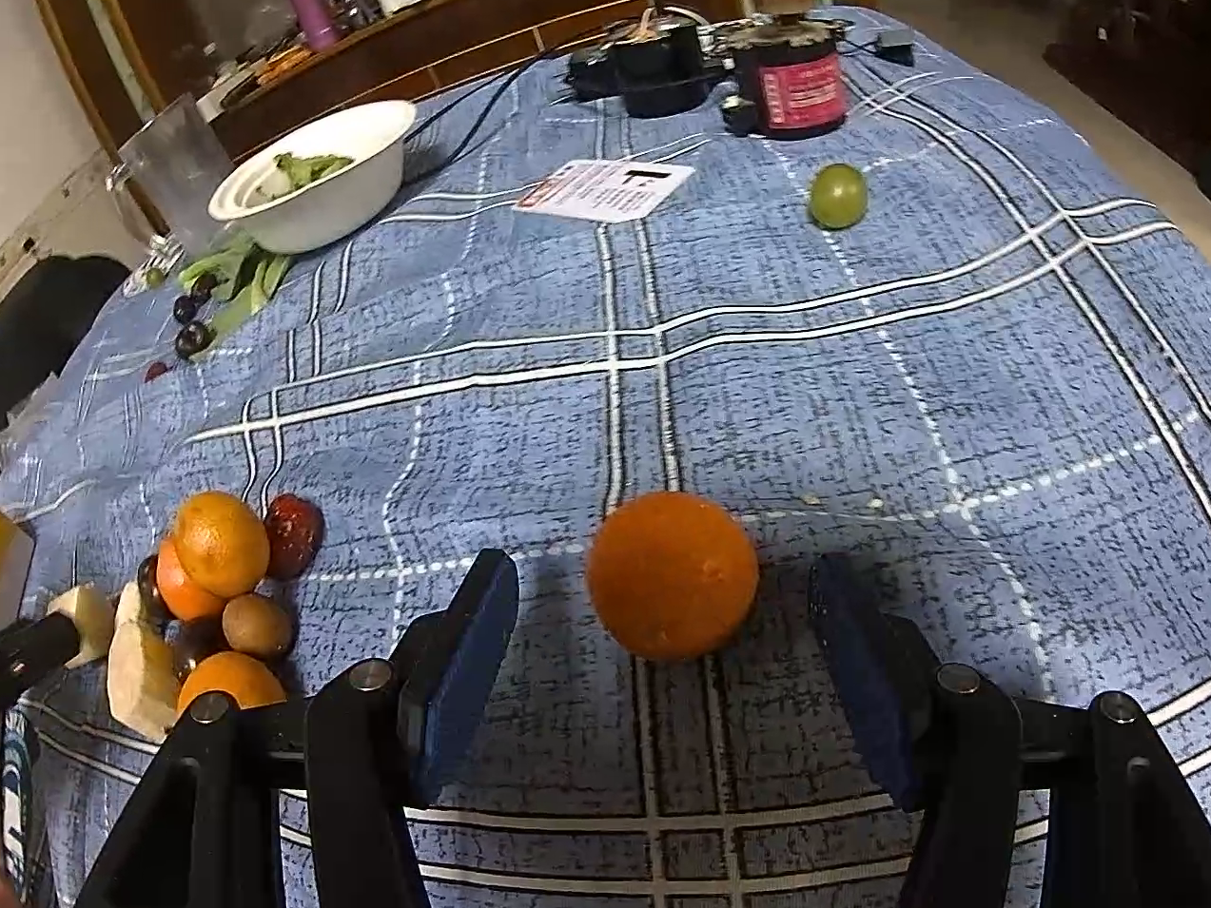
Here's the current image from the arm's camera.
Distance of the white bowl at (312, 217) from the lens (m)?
0.283 m
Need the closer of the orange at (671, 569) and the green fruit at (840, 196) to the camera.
the orange
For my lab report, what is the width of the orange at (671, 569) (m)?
0.033 m
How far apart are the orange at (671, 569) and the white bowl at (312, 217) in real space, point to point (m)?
0.304 m
